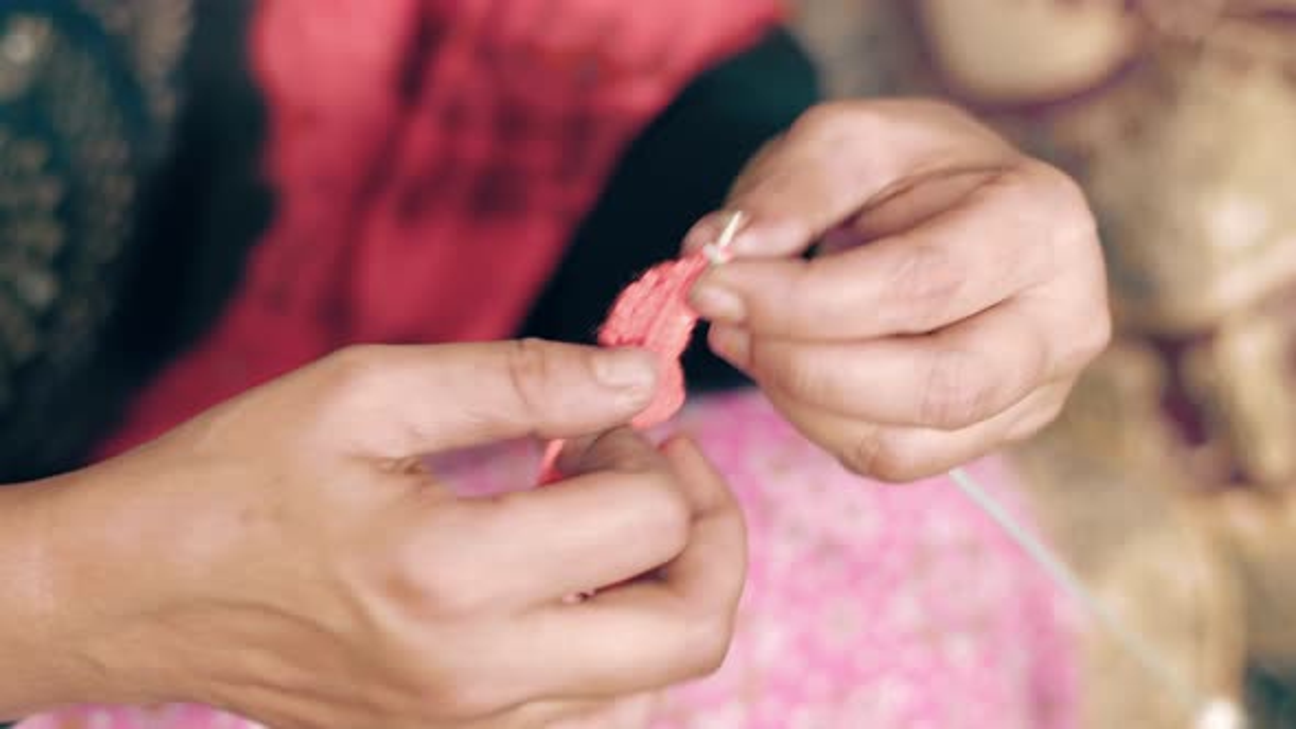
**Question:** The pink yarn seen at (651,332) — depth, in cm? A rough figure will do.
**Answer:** 30 centimetres

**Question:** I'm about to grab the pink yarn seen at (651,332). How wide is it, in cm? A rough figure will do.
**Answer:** 2 centimetres

